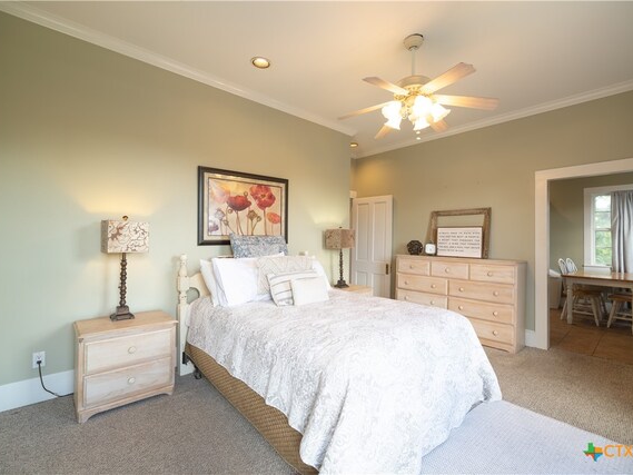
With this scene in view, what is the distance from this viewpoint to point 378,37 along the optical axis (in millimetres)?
2293

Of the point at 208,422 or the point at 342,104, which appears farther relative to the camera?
the point at 342,104

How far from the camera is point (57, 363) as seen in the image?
2.31 m

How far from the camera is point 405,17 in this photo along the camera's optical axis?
208 centimetres

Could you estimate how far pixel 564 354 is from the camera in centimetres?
328

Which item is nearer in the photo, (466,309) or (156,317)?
(156,317)

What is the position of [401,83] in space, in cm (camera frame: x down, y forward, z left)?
(-106, 207, -58)

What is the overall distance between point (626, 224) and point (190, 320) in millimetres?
7109

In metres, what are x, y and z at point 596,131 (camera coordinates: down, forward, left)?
(-1.11, 3.10, -2.94)

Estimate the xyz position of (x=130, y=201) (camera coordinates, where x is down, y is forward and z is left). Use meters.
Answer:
(-0.30, 2.58, 1.56)

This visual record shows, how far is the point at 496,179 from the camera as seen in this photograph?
3.83m

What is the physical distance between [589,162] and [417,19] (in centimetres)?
255

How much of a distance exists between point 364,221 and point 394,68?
286cm

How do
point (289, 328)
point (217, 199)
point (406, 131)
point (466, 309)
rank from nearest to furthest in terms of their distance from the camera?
point (289, 328)
point (217, 199)
point (466, 309)
point (406, 131)

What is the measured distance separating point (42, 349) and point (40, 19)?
2.40m

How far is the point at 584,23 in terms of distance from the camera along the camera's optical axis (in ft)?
6.91

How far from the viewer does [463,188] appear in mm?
4125

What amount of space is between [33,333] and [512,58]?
4330 mm

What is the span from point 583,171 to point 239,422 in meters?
4.06

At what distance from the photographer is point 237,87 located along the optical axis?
3133 millimetres

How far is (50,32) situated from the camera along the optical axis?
2.28 meters

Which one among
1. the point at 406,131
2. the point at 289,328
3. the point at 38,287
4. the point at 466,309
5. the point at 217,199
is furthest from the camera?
the point at 406,131

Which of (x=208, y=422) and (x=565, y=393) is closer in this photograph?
(x=208, y=422)
